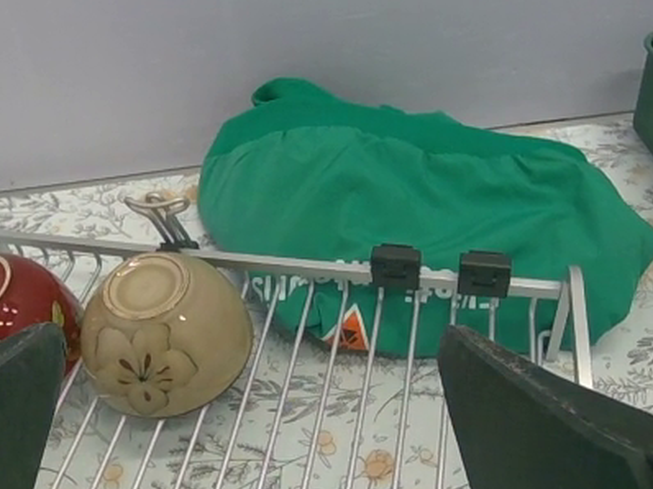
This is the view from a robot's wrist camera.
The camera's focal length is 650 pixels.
Operator: Is the width of the beige bowl located at (164, 340) above 6 inches?
Robot: nope
Operator: Estimate depth: the beige bowl located at (164, 340). Spell it out.
Robot: fourteen inches
